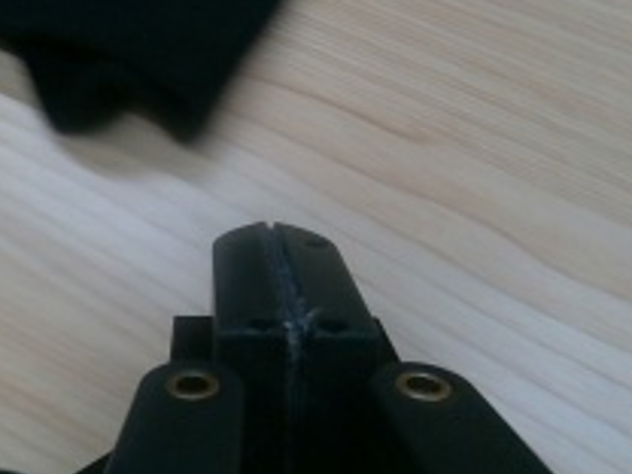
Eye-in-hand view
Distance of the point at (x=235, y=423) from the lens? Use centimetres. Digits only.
6.6
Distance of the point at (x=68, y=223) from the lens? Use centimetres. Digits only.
14.8
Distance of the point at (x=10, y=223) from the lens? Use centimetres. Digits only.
14.6
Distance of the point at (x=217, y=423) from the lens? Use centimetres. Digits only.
6.6
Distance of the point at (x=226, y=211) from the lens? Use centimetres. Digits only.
15.7
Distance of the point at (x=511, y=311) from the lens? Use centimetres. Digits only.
15.7
